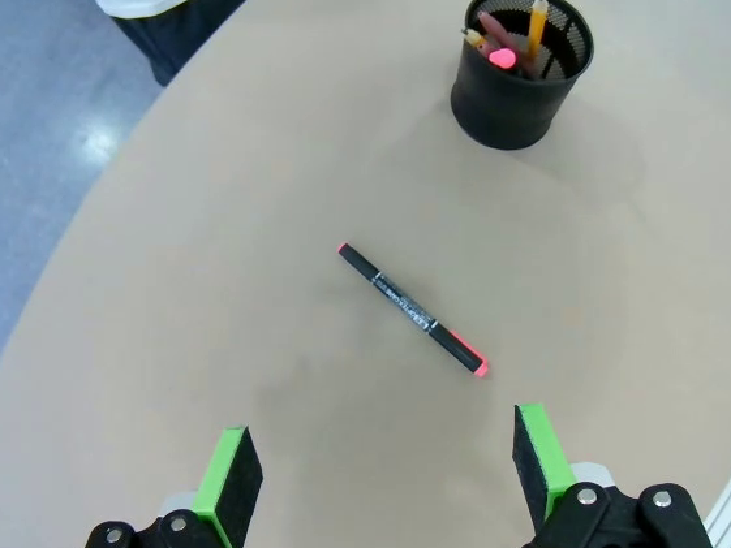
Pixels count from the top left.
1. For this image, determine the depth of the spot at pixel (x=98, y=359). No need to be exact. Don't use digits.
Thirty-five centimetres
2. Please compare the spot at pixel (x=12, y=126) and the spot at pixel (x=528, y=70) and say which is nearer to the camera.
The spot at pixel (x=528, y=70)
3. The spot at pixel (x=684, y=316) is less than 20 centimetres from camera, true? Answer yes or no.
No
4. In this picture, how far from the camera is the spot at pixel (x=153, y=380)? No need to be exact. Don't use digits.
Thirty-four centimetres
